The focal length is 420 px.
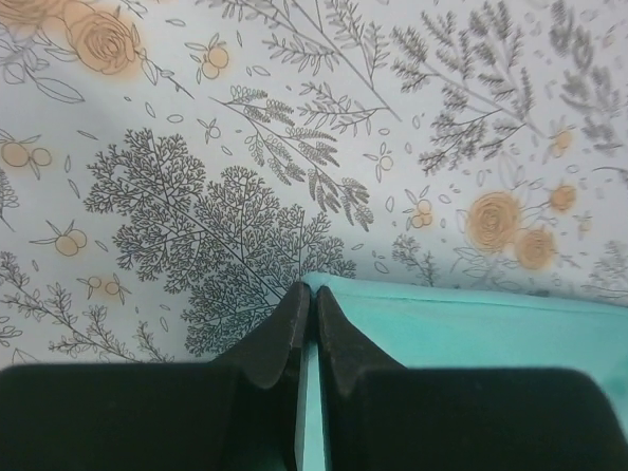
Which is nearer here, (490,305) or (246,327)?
(246,327)

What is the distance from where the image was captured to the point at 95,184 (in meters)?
0.204

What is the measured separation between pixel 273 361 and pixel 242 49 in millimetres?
179

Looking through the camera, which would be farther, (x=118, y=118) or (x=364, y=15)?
(x=364, y=15)

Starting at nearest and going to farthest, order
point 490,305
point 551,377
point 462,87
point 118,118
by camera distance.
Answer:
point 551,377 < point 118,118 < point 462,87 < point 490,305

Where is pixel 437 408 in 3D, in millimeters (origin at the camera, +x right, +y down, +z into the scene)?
(9, 13, 31)

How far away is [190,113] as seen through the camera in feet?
0.686

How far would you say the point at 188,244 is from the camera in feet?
0.723

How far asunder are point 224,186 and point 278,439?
17.7 cm

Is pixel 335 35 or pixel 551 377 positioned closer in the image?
pixel 551 377

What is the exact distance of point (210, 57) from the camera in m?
0.207

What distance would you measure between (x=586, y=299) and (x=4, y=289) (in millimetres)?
366

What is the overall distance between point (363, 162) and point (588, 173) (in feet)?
0.537

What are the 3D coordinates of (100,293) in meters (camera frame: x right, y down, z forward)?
(-0.111, 0.030, 0.214)

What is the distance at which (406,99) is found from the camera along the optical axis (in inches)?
9.32

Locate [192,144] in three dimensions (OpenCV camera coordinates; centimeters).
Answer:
(-6.2, -4.7, 21.2)

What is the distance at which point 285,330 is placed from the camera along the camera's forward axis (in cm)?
9.8

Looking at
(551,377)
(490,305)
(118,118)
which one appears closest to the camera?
(551,377)

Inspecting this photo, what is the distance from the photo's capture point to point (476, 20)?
239mm

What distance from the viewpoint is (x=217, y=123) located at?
213 millimetres

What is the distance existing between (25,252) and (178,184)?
8.1 centimetres

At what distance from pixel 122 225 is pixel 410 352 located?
182 mm

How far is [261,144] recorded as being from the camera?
221 mm
